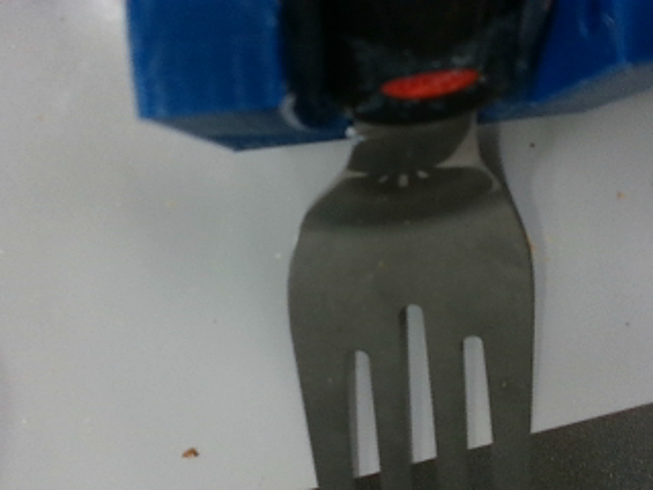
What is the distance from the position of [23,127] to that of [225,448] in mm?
71

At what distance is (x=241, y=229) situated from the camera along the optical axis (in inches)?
4.26

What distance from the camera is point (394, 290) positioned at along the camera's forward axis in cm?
9.4

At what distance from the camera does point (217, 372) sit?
11.9 centimetres

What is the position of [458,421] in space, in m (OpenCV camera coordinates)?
(0.023, 0.034, 0.120)

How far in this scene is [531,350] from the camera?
113 mm

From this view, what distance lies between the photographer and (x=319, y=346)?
115mm

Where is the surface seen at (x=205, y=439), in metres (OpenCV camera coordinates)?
(-0.026, 0.039, 0.125)

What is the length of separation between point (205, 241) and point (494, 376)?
5.8 cm

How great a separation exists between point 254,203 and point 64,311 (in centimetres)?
4.2

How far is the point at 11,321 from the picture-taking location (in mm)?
117

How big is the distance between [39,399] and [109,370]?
0.64 inches

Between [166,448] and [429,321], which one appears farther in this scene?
[166,448]

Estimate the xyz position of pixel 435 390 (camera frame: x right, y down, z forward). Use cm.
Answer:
(1.9, 2.8, 11.8)

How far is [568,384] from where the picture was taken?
0.117 meters

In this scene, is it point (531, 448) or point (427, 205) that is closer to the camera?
point (427, 205)

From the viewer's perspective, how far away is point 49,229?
110 mm

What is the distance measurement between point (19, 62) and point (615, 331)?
11.0cm

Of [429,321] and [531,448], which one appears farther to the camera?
[531,448]

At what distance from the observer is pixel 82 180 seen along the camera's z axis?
10.6 centimetres

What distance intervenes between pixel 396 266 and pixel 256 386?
0.044 metres
